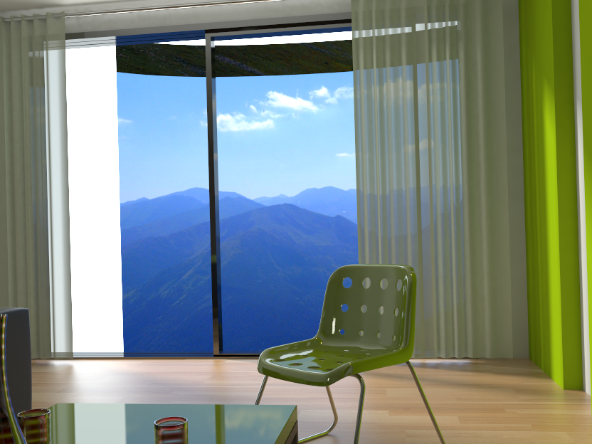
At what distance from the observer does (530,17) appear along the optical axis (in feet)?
13.1

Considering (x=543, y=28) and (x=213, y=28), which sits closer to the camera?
(x=543, y=28)

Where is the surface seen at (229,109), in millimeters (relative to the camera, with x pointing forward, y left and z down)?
(10918, 1143, -1939)

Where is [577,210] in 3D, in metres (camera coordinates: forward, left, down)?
(3.43, -1.54, -0.06)

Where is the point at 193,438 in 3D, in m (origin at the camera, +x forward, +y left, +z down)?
(1.68, 0.27, 0.58)

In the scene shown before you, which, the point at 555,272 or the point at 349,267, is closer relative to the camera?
the point at 349,267

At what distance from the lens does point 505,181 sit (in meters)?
4.21

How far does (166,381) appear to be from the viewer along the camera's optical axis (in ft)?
13.0

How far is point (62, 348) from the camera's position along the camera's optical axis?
469 centimetres

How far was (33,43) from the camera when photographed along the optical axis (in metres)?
4.81

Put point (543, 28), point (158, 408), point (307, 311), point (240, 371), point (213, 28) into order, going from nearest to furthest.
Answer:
1. point (158, 408)
2. point (543, 28)
3. point (240, 371)
4. point (213, 28)
5. point (307, 311)

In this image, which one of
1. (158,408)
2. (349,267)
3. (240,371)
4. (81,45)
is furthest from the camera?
(81,45)

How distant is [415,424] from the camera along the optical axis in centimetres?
288

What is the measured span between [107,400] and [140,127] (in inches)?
303

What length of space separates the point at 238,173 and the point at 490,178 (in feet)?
23.2

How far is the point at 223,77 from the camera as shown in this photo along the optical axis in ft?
35.9

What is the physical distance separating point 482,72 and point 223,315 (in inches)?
295

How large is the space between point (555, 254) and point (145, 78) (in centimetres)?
858

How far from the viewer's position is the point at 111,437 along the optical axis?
5.63 ft

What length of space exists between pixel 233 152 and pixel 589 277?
27.8ft

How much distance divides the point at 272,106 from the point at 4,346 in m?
9.97

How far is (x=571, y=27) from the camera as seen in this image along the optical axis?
3.46 meters

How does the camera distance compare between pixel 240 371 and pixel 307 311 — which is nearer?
pixel 240 371
